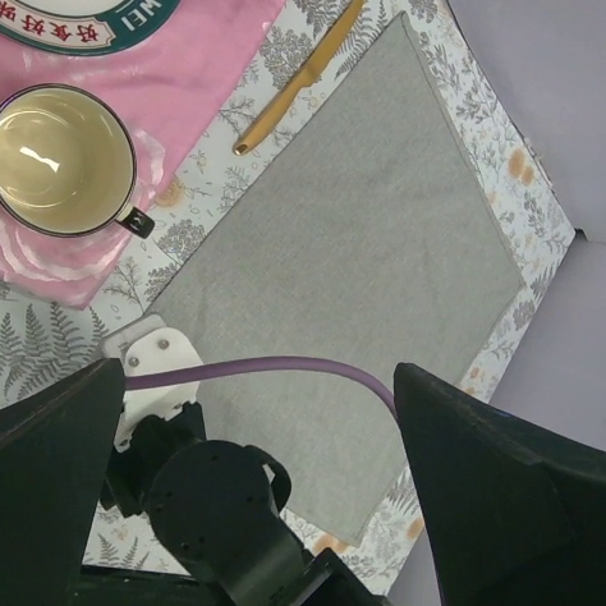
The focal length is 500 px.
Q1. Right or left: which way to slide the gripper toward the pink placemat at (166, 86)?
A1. left

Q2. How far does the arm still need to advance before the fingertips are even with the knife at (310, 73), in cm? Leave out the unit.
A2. 39.9

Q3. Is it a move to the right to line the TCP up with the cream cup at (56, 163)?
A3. no

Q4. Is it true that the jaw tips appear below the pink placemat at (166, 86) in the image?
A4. yes

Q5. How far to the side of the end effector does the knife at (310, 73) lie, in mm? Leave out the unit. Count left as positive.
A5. -46

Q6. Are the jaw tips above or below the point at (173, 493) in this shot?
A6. above

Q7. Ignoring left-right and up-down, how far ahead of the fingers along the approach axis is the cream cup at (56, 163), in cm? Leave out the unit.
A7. 23.3

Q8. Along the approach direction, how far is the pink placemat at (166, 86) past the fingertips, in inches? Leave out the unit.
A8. 11.9

